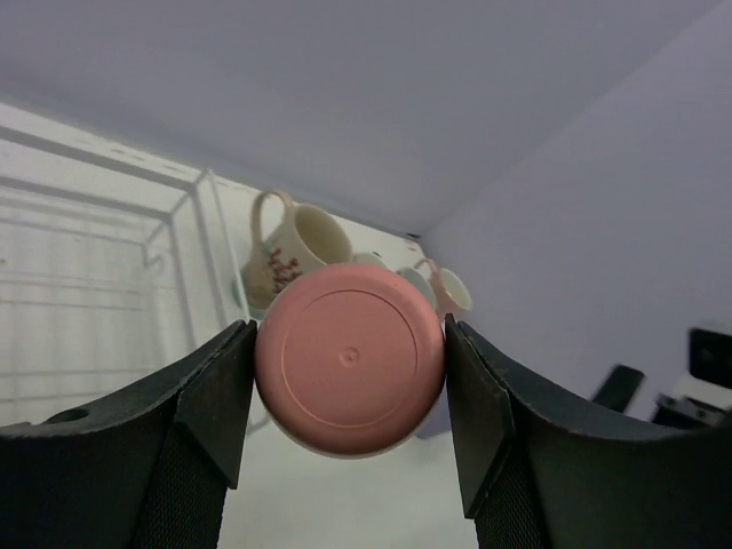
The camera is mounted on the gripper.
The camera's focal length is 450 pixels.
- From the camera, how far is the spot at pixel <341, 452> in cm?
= 11.7
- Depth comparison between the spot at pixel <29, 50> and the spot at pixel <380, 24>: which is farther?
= spot at pixel <380, 24>
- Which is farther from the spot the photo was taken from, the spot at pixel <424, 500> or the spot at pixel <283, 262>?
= spot at pixel <424, 500>
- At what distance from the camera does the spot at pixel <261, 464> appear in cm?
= 45.3
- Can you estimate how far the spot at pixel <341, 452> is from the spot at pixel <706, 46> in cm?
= 101.6
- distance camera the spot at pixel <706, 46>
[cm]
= 79.1
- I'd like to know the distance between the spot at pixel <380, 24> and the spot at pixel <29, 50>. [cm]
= 40.6
